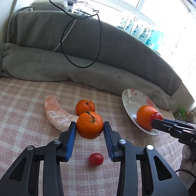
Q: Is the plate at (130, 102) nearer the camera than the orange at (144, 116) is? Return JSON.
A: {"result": false}
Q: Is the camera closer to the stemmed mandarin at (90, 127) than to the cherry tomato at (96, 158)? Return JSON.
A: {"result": true}
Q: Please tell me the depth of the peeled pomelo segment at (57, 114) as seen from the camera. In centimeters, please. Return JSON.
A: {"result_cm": 15.5}
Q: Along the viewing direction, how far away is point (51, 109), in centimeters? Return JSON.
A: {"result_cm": 16.0}
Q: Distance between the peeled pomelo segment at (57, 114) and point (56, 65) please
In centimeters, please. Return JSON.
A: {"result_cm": 13.8}
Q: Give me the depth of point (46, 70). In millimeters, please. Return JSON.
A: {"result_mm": 215}
